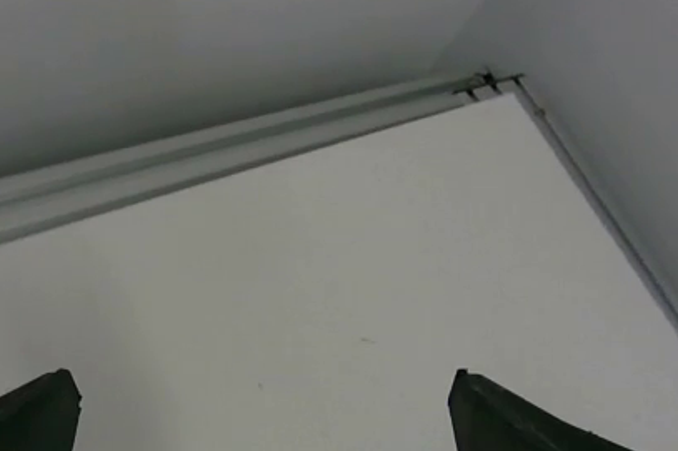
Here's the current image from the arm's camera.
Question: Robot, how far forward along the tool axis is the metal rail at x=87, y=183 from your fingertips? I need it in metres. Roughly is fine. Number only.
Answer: 0.21

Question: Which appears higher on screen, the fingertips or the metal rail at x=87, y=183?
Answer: the metal rail at x=87, y=183

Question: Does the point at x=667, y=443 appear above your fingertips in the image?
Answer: no

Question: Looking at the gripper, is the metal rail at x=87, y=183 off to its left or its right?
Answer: left

